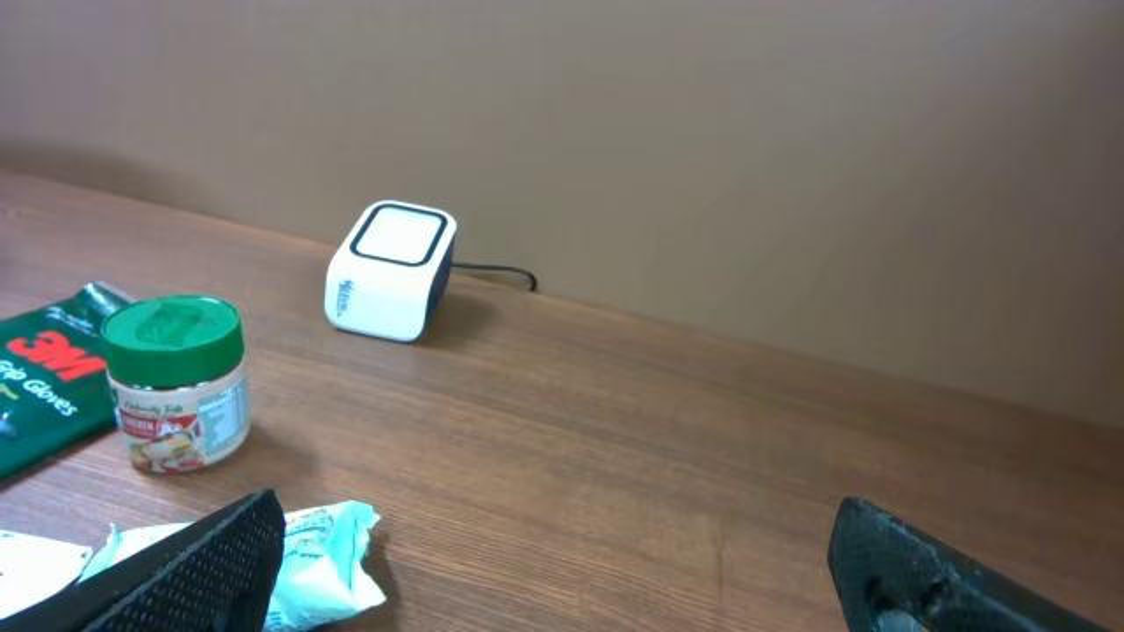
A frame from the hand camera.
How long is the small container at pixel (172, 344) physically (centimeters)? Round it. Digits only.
10
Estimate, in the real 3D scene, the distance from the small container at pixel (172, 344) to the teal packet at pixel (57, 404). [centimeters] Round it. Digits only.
11
